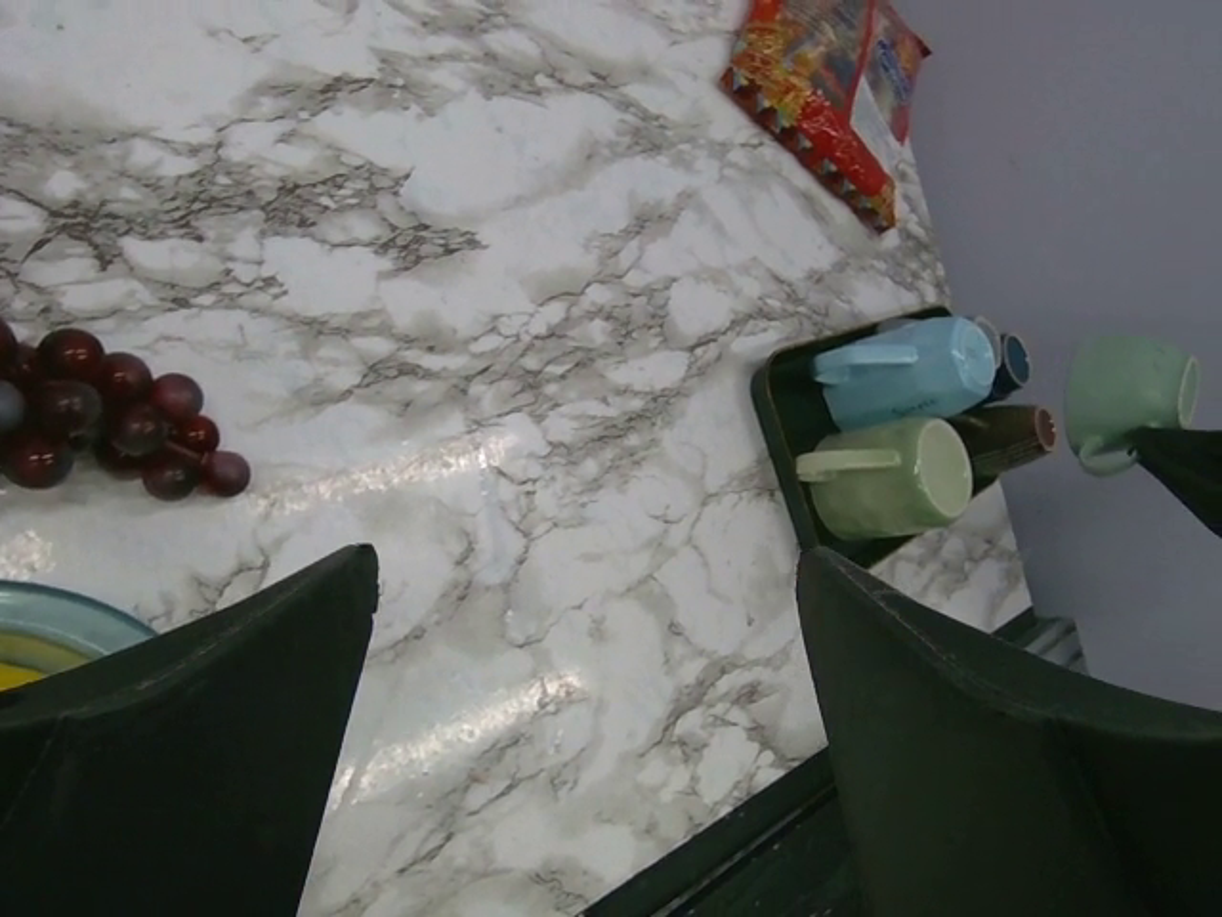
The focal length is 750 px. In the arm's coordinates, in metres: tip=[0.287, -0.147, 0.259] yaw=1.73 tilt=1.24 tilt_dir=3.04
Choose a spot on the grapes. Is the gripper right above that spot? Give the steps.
Grapes: pixel (105, 411)
Spot straight below the gripper: (275, 625)
Gap right in the image ≈ -0.079 m
Gap up in the image ≈ 0.074 m
Image right, in the arm's axes = (cos(yaw), sin(yaw)) = (cos(1.73), sin(1.73)) = (-0.159, 0.987)
Image up, in the arm's axes = (-sin(yaw), cos(yaw)) = (-0.987, -0.159)
Move = gap right × image right + gap up × image up = -0.079 × (-0.159, 0.987) + 0.074 × (-0.987, -0.159) = (-0.060, -0.090) m
Goal = tip + move = (0.287, -0.147) + (-0.060, -0.090) = (0.227, -0.237) m
Length of the move = √((-0.060)² + (-0.090)²) = 0.108 m
Lined up (within 0.02 m)? 0.108 ≥ 0.02, so no
